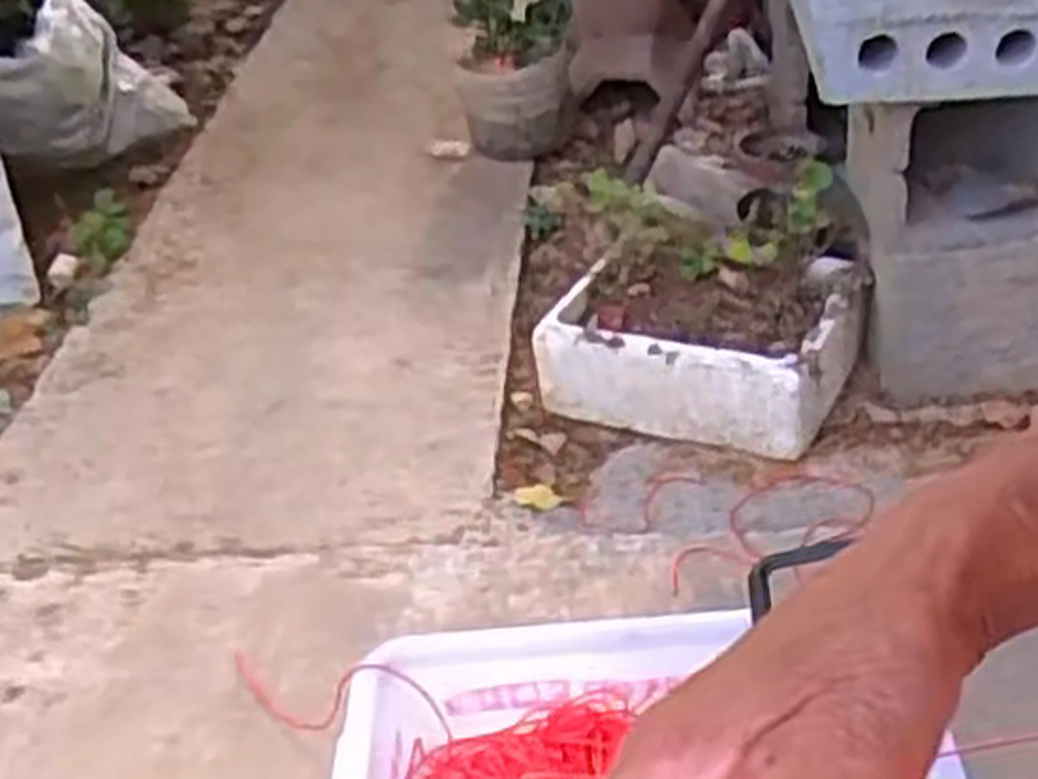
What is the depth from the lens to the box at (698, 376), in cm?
142.1
